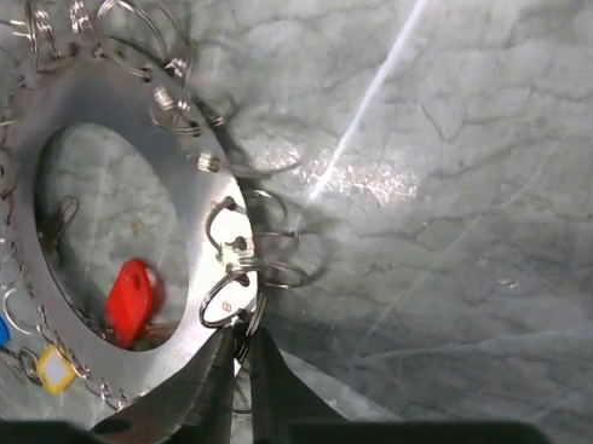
**Question:** Which of the yellow-tagged key at pixel (57, 374) or the red key at pixel (132, 295) would a ball rolled straight from the camera at constant speed hit first, if aimed at each in turn?
**Answer:** the red key

**Question:** Which fits the blank to make this true, closer to or farther from: 'the yellow-tagged key at pixel (57, 374) is ___ the camera than the red key at pixel (132, 295)'?
**Answer:** farther from

